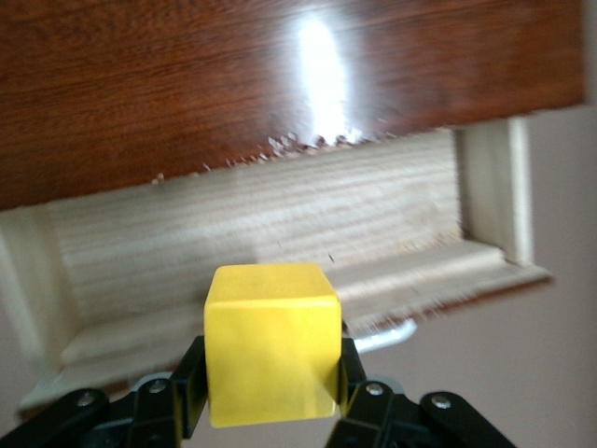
A gripper closing on the block needs an opening of about 50 mm.
